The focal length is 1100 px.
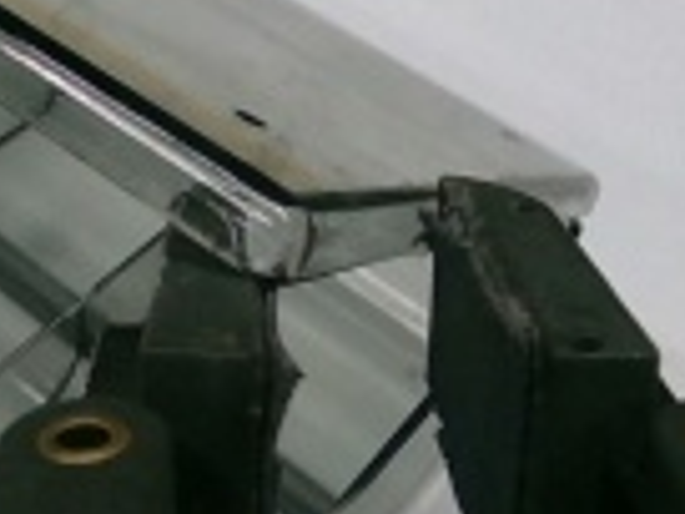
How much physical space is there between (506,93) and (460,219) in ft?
0.617

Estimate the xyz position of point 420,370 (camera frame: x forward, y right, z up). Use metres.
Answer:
(0.221, 0.015, -0.022)

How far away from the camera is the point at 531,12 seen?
301 millimetres

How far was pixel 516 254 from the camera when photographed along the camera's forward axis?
9.0 cm

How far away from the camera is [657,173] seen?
26.8 cm

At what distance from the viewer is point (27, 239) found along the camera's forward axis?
0.746 ft

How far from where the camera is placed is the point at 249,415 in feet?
0.249

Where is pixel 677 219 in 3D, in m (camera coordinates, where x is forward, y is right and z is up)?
(0.260, 0.077, 0.009)

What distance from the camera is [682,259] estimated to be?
9.94 inches

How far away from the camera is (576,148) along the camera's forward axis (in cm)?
27.1

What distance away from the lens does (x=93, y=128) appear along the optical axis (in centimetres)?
9.5

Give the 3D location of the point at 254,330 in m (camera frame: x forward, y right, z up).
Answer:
(0.080, -0.007, -0.005)

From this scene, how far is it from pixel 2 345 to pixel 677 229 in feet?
0.500

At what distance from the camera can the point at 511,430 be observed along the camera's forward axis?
7.9 centimetres
